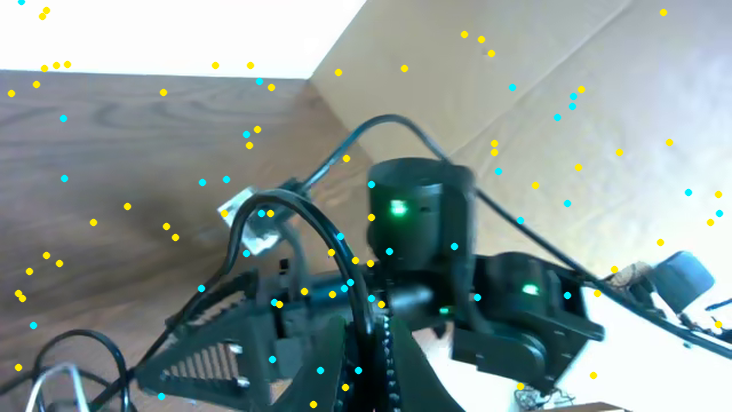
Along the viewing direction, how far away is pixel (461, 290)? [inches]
roughly 9.3 inches

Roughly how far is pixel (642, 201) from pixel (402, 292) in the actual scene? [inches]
roughly 27.5 inches

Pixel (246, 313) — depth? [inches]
roughly 8.3 inches

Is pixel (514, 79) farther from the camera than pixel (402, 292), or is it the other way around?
pixel (514, 79)

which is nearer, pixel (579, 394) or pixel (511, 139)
pixel (579, 394)

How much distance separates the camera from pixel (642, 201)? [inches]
roughly 28.2 inches

